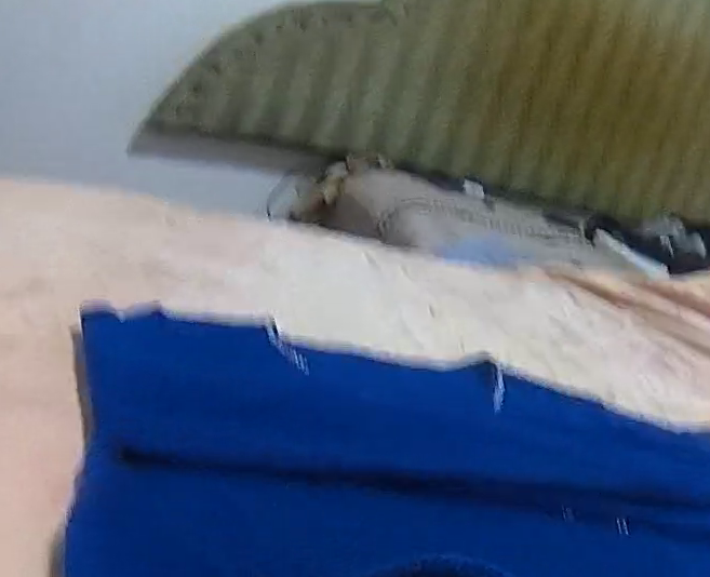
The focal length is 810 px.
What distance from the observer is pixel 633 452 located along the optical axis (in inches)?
20.97

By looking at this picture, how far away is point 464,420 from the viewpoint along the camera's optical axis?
506mm

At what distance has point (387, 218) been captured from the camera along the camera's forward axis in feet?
4.590

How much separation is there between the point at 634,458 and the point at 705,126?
66.58 inches

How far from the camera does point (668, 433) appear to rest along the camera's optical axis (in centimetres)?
56.8

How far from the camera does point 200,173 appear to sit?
1.664 meters

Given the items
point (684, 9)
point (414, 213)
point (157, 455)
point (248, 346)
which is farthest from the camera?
point (684, 9)

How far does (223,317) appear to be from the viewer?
2.035 ft

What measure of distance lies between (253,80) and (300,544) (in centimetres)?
137.5

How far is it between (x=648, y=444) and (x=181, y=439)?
0.333m

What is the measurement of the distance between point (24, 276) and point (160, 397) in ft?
0.773

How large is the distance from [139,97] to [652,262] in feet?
3.469

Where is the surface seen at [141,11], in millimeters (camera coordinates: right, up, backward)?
(-439, 560, -1517)

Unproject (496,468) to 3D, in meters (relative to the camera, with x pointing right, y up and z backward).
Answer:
(0.081, -0.103, -0.452)

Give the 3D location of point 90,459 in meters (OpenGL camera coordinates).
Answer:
(-0.133, -0.078, -0.381)

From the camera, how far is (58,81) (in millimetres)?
1512

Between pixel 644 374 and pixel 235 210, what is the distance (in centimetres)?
113.7

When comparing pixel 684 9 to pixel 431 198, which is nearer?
pixel 431 198

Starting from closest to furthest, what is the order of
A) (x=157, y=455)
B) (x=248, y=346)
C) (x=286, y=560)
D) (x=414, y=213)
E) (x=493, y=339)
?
(x=286, y=560)
(x=157, y=455)
(x=248, y=346)
(x=493, y=339)
(x=414, y=213)

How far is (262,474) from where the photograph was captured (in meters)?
0.408

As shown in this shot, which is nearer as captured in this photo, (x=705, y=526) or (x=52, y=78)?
(x=705, y=526)

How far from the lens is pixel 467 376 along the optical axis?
24.30 inches

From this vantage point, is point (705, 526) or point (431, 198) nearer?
point (705, 526)
